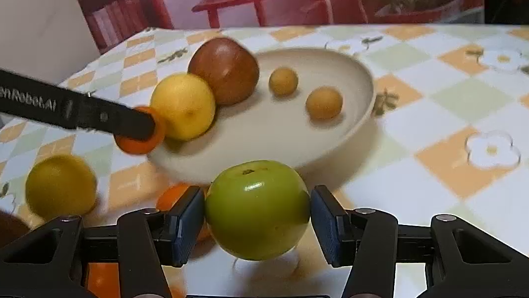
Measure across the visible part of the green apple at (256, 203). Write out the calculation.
True span ≈ 4.0 cm
Edges: (255, 161), (259, 261)
Span in the image = √((259 - 255)² + (261 - 161)²) = 100 px
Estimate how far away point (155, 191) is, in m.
0.275
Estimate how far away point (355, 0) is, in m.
1.005
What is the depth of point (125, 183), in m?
0.294
